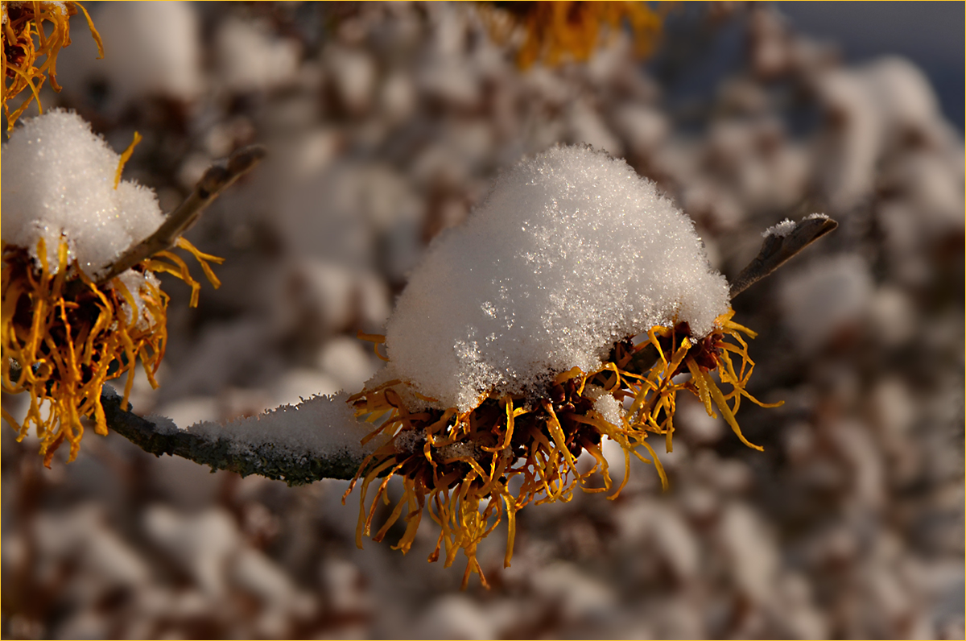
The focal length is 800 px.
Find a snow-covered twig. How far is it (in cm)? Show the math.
Position in the image: (226, 448)
Endpoints: (106, 419), (352, 475)
Size in pixels = sqrt((352 - 106)**2 + (475 - 419)**2) = 252 px
Actual size ~ 3.6 cm
Depth = focal length * actual size / size in pixels = 800 * 3.6 / 252 = 11.4 cm
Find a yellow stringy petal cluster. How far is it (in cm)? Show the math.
Position in the image: (537, 439)
Endpoints: (343, 500), (749, 357)
Size in pixels = sqrt((749 - 343)**2 + (500 - 357)**2) = 430 px
Actual size ~ 5.9 cm
Depth = focal length * actual size / size in pixels = 800 * 5.9 / 430 = 11.0 cm
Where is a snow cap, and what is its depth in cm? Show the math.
Position in the image: (547, 279)
Endpoints: (377, 375), (687, 218)
Size in pixels = sqrt((687 - 377)**2 + (375 - 218)**2) = 347 px
Actual size ~ 4.7 cm
Depth = focal length * actual size / size in pixels = 800 * 4.7 / 347 = 10.8 cm
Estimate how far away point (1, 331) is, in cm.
10.2
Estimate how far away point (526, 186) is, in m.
0.11
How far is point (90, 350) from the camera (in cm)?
10.8
